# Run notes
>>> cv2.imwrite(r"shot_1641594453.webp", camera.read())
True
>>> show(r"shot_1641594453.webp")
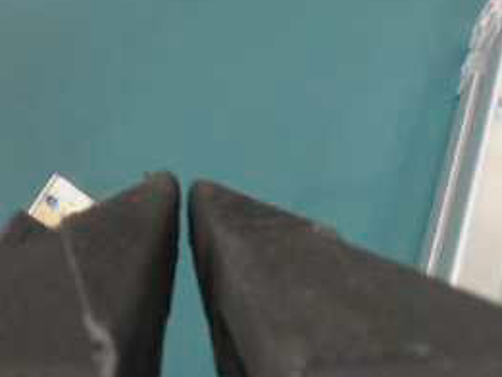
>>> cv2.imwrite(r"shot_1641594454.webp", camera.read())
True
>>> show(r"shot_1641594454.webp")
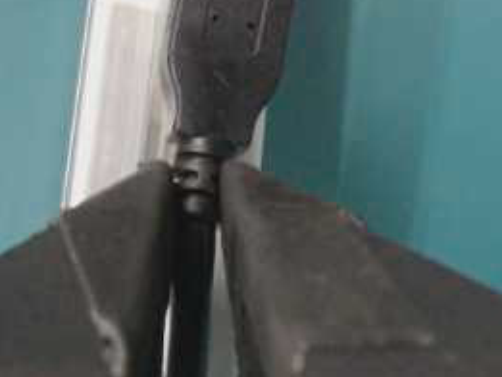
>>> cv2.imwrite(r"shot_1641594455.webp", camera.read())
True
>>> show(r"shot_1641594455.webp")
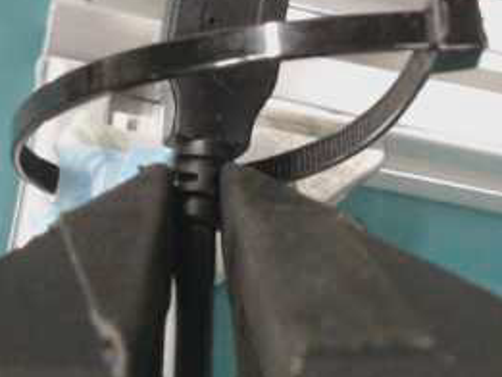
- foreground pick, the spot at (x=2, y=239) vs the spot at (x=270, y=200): the spot at (x=270, y=200)
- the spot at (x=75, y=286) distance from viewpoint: 10.0 centimeters
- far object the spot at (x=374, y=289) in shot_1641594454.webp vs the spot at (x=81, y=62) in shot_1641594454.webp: the spot at (x=81, y=62) in shot_1641594454.webp
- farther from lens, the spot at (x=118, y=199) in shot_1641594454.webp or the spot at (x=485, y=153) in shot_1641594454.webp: the spot at (x=485, y=153) in shot_1641594454.webp
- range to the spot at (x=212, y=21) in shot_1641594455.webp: 16.2 centimeters
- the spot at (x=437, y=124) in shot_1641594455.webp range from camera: 20.8 centimeters
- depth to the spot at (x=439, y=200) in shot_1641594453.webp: 28.5 centimeters
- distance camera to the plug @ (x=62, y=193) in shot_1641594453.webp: 25.9 centimeters
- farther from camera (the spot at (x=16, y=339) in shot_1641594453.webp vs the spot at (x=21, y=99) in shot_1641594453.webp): the spot at (x=21, y=99) in shot_1641594453.webp
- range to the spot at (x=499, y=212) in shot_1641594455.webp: 23.1 centimeters
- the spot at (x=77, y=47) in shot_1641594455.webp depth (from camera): 20.0 centimeters
